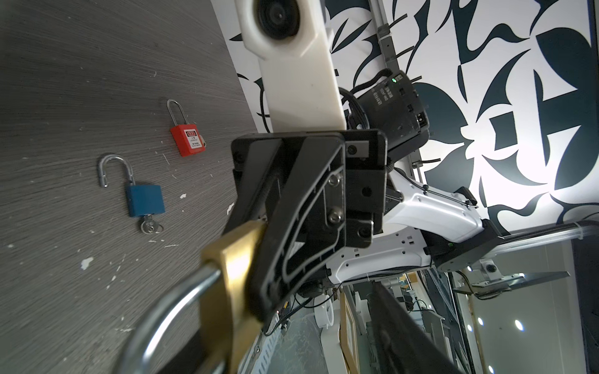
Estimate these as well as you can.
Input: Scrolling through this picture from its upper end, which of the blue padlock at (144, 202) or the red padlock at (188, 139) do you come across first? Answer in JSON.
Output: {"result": "the red padlock"}
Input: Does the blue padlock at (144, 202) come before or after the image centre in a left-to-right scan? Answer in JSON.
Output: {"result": "before"}
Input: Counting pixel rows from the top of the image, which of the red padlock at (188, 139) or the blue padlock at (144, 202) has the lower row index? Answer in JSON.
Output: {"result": "the red padlock"}
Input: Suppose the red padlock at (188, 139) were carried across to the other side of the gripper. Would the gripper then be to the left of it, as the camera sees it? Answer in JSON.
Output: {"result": "yes"}
